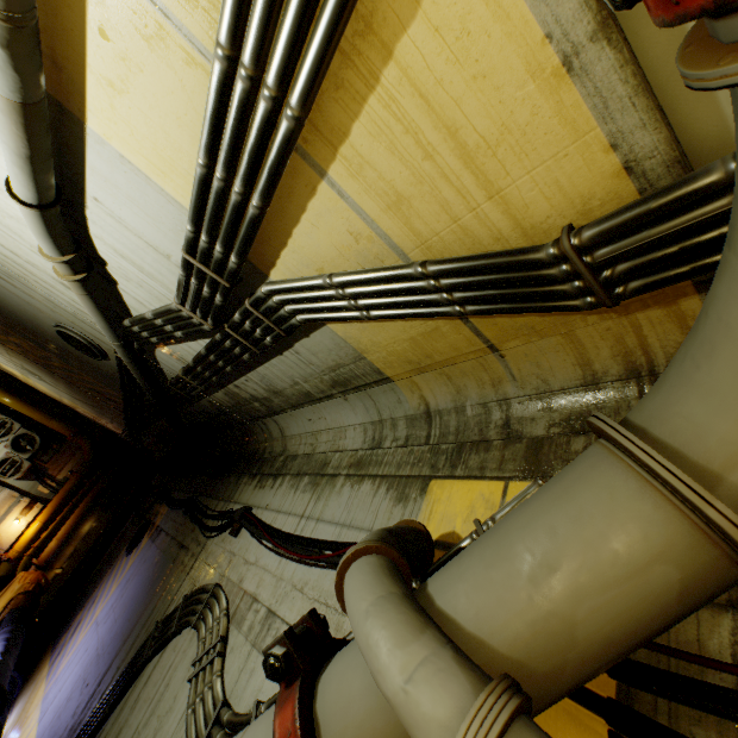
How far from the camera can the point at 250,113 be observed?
170 cm

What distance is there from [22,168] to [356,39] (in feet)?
7.99

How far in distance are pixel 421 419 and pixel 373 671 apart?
221cm

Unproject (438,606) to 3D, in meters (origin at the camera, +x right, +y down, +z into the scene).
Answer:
(0.24, 0.82, 1.31)

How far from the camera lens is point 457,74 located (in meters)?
1.39

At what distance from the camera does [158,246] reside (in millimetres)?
3072

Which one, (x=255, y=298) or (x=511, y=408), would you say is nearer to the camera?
(x=511, y=408)

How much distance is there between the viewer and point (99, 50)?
73.6 inches

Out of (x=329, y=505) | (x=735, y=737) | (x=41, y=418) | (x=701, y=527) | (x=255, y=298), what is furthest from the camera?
(x=41, y=418)

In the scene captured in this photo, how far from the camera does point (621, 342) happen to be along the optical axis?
2.01 metres

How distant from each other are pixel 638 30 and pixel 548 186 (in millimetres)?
496

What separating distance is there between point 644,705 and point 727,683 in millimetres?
273

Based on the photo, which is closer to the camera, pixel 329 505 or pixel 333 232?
pixel 333 232

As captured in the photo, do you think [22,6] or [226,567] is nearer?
[22,6]

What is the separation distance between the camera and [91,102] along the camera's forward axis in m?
2.15

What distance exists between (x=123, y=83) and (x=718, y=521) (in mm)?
3007

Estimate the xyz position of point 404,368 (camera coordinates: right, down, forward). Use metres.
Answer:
(0.28, 0.00, 3.10)

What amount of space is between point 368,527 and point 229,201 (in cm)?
251

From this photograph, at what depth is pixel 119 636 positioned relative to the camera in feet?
19.2

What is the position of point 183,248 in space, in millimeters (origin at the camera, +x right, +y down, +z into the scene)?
(-1316, -856, 2693)

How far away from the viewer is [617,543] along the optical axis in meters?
1.08

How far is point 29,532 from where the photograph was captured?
1256 cm

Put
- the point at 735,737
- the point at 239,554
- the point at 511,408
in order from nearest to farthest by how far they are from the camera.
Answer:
the point at 735,737
the point at 511,408
the point at 239,554
